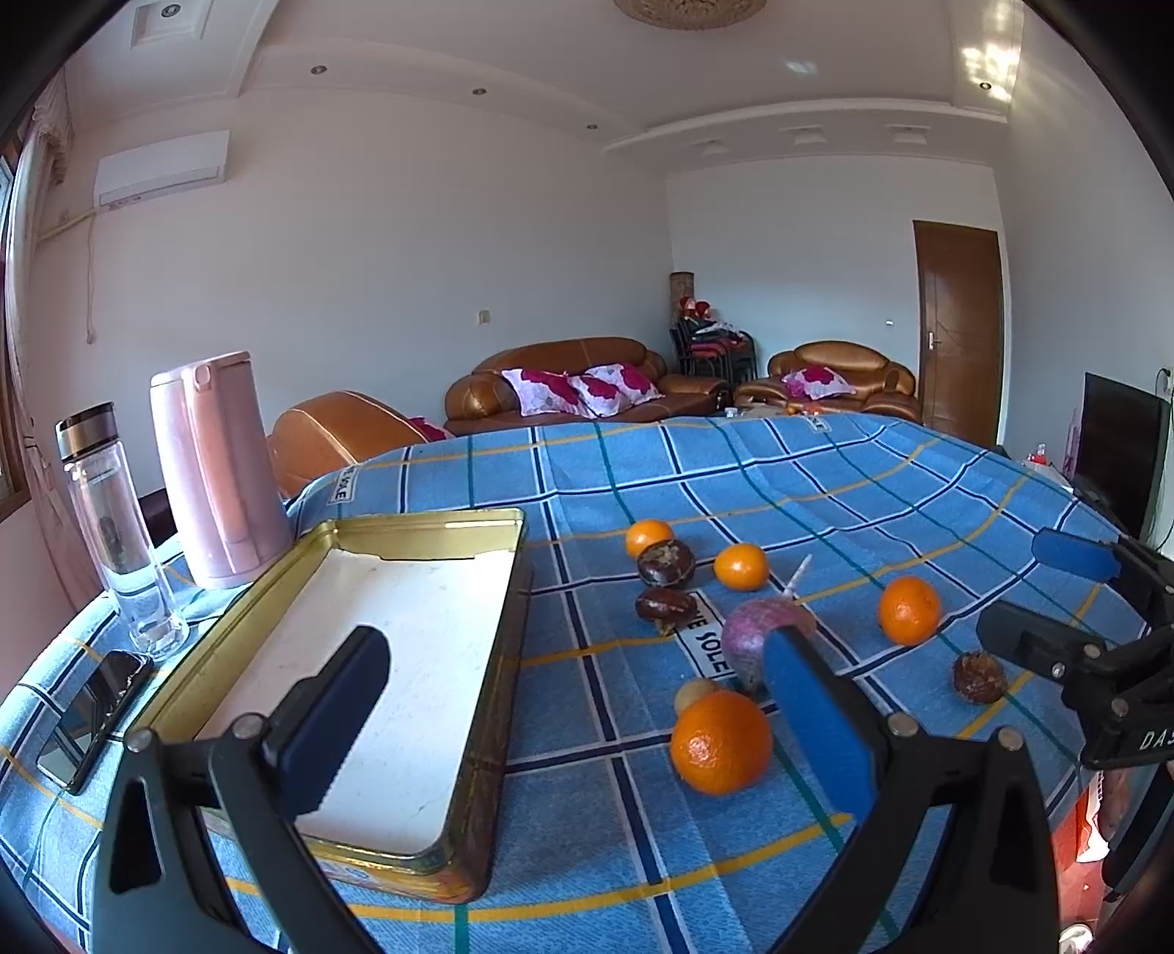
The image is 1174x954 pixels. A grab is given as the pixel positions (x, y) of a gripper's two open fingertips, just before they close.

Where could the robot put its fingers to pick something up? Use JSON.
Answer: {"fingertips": [[649, 748], [789, 772]]}

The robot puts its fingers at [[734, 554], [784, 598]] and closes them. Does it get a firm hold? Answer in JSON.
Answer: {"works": true}

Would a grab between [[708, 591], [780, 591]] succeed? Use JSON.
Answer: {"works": false, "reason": "slips"}

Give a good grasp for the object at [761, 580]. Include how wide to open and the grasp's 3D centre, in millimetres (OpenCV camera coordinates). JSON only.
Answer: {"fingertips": [[705, 575], [773, 572]], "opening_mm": 53, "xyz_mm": [124, 54, 316]}

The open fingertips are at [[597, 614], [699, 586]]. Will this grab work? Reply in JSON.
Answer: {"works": false, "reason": "slips"}

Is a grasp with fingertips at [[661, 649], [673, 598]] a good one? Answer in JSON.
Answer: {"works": true}

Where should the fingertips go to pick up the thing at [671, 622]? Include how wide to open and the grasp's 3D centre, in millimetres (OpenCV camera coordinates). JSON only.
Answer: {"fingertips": [[624, 622], [709, 621]], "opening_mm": 55, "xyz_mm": [60, 77, 275]}

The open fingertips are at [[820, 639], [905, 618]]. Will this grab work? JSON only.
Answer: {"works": false, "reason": "finger_hits_object"}

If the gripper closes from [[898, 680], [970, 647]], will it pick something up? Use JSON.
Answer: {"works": false, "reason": "misses"}

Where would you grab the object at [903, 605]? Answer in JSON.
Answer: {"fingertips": [[863, 608], [947, 641]]}

